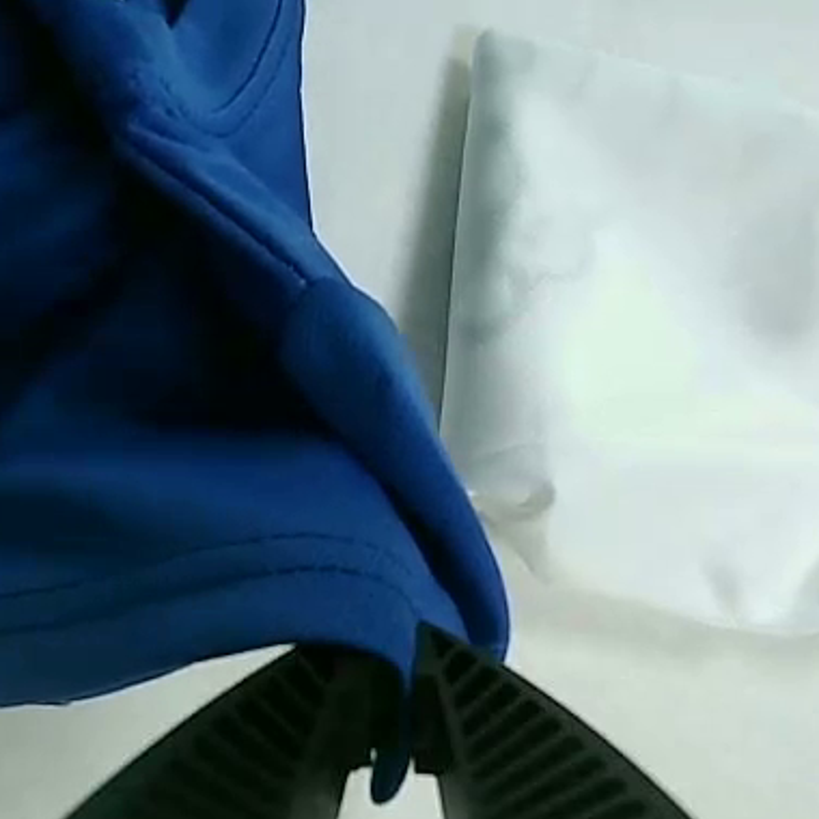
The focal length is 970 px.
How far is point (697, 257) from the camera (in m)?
0.238
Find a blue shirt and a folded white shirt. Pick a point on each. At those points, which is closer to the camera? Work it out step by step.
Blue shirt: pixel (113, 313), depth ~ 18.2 cm
Folded white shirt: pixel (736, 358), depth ~ 23.7 cm
Comparison: 18.2 < 23.7
Answer: blue shirt
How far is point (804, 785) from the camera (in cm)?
26.2
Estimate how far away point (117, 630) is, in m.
0.139
